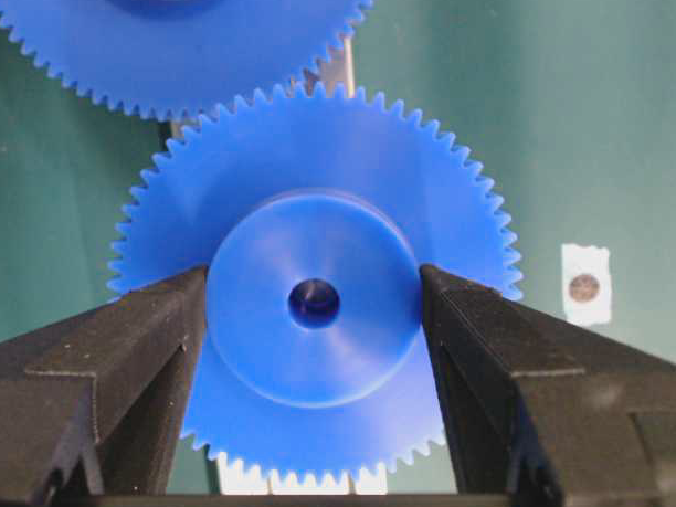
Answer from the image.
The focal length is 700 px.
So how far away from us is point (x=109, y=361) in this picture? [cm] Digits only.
10.2
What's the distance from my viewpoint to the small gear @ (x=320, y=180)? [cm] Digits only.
16.4
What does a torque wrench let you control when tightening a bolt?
The tightening torque
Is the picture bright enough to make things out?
Yes, the scene is well lit and the main shapes are easy to see.
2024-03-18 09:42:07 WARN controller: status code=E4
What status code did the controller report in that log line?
The controller reported status code E4.
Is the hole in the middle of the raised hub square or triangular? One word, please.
Round
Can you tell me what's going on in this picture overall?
Two dark gripper fingers reach in from the left and right, on either side of the raised round hub of a blue toothed gear. Part of another blue gear shows at the top left. Behind them is a green surface with a small white patch on the right.
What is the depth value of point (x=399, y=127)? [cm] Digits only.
16.2
